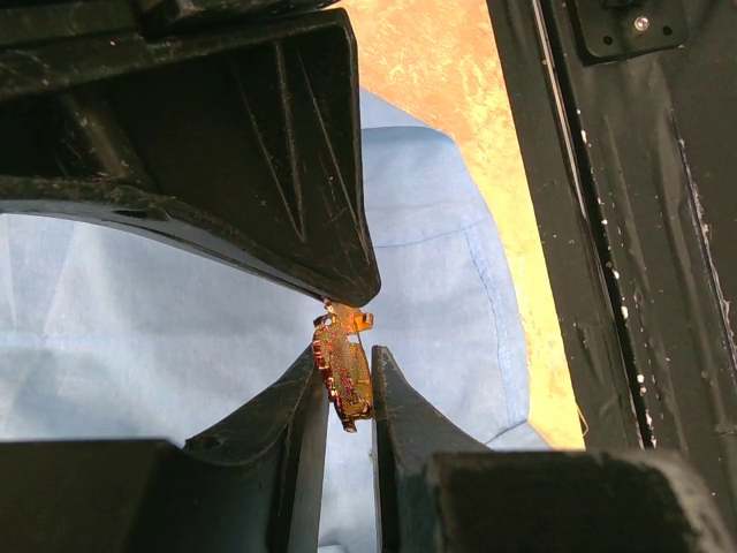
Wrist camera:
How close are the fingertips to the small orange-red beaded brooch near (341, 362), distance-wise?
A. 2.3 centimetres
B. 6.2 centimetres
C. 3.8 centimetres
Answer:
A
